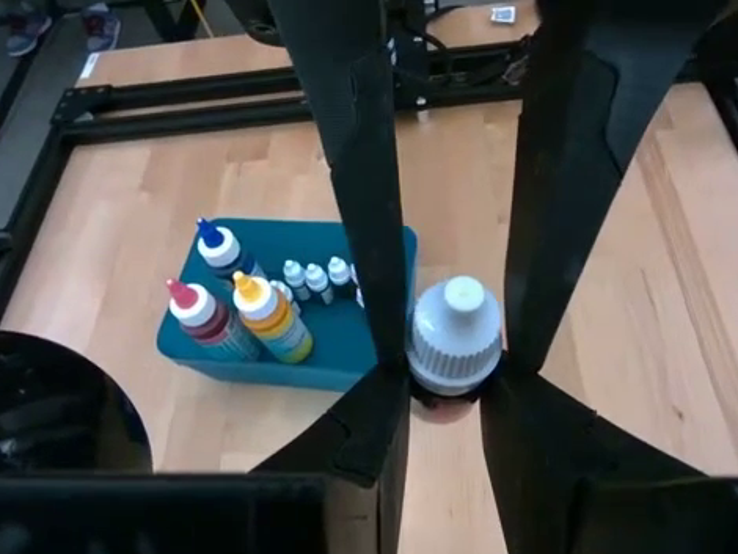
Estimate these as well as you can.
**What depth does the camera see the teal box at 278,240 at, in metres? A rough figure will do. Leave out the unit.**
0.42

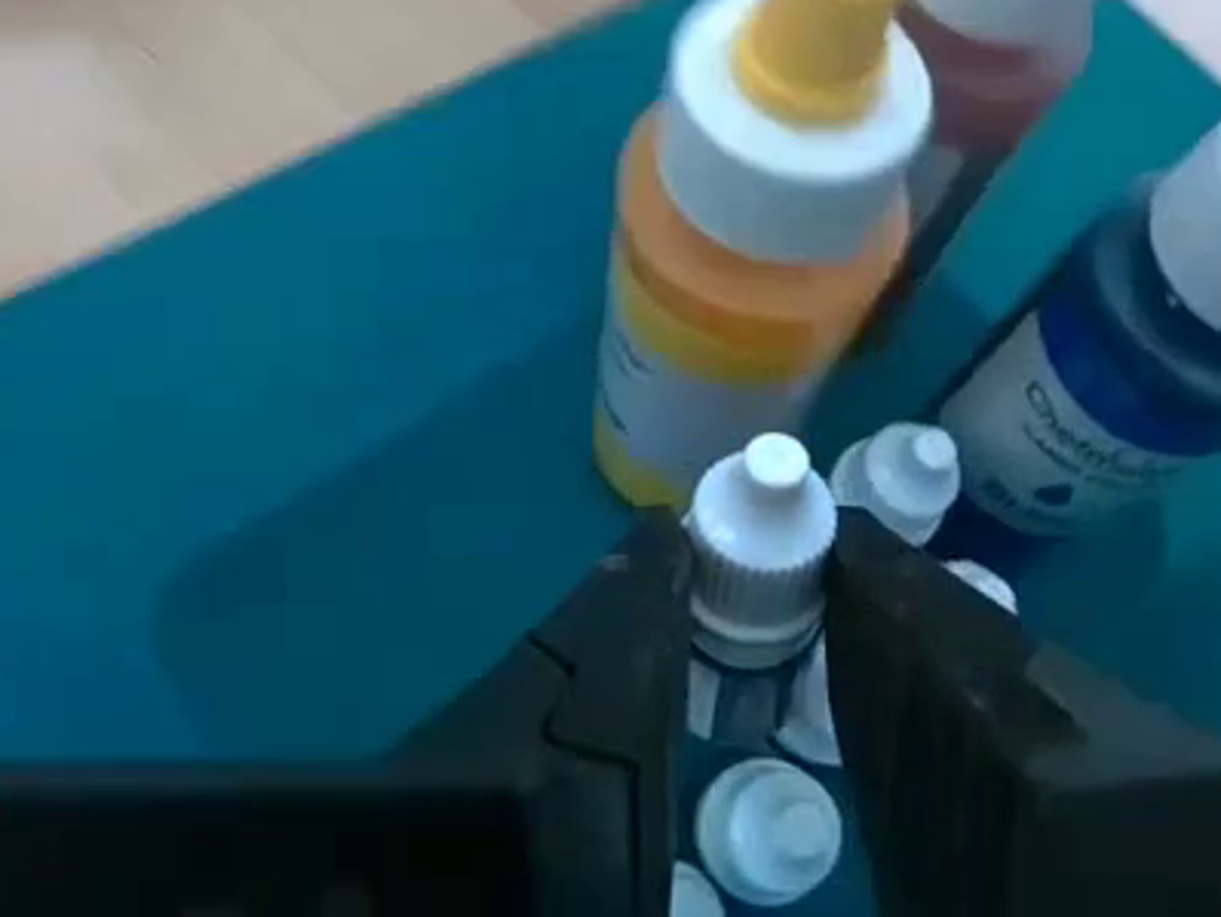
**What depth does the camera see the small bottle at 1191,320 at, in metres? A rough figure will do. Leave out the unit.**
0.12

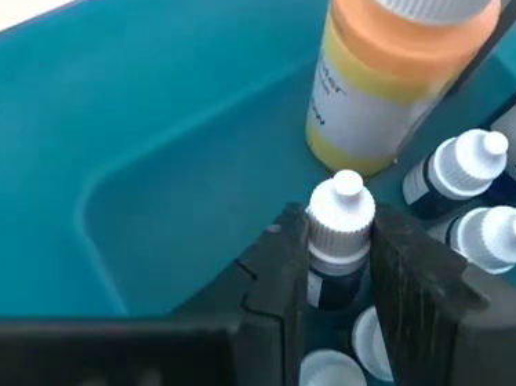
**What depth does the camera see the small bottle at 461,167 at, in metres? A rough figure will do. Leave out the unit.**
0.11

